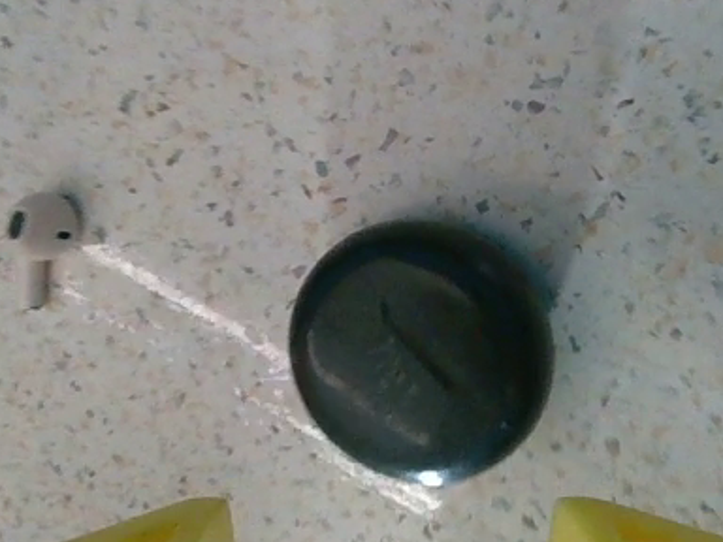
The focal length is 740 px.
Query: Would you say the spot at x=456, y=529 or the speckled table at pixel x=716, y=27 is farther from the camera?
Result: The spot at x=456, y=529.
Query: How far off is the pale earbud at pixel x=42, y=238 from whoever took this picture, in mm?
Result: 163 mm.
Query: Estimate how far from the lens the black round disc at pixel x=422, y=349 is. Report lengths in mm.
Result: 126 mm.
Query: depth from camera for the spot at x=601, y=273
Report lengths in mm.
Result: 132 mm.
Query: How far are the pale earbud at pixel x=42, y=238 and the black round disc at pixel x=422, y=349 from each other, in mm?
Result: 91 mm.
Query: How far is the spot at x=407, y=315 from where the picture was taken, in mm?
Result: 126 mm.
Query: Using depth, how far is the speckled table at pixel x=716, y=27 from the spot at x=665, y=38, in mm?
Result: 8 mm.
